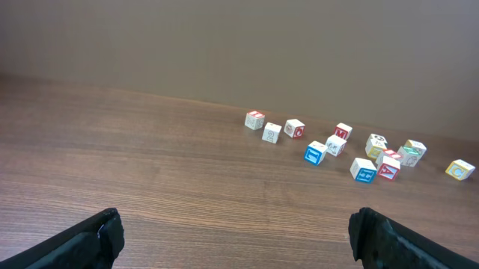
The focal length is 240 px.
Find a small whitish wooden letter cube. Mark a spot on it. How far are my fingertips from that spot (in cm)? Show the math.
Where the fingertips would meet: pixel (238, 220), depth ≈ 9.5 cm
Small whitish wooden letter cube: pixel (459, 169), depth ≈ 49.3 cm
Ahead = object depth − fingertip depth = 49.3 − 9.5 = 39.8 cm
Right of the fingertips ≈ 45.1 cm
Down from the fingertips ≈ 3.6 cm
Straight-line distance = √(ahead² + right² + down²) = √(39.8² + 45.1² + 3.6²) = 60.3 cm
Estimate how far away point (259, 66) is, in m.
0.58
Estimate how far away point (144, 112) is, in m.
0.53
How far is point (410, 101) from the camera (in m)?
0.63
